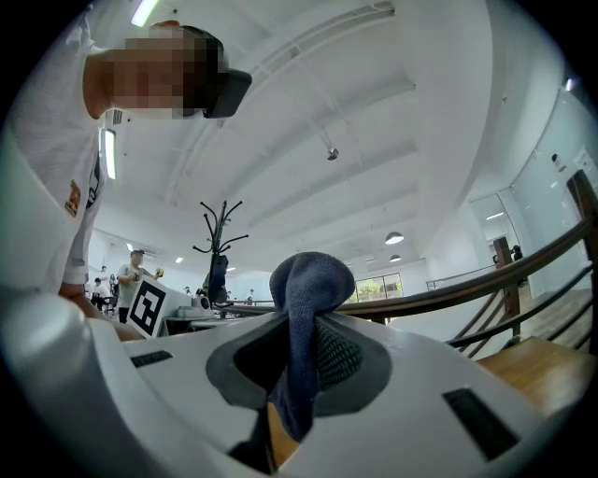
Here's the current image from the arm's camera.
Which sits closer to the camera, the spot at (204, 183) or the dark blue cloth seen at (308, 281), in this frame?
the dark blue cloth seen at (308, 281)
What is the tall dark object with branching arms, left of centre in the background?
A coat rack
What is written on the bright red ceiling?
The ceiling is white, not red, and no writing is visible on it.
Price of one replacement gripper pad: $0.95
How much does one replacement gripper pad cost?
One replacement gripper pad costs $0.95.
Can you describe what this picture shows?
A fisheye view of a bright indoor space shows a gripper with a bunched piece of fabric at its jaws, a person wearing a headset leaning in at the upper left, and a curved railing on the right.
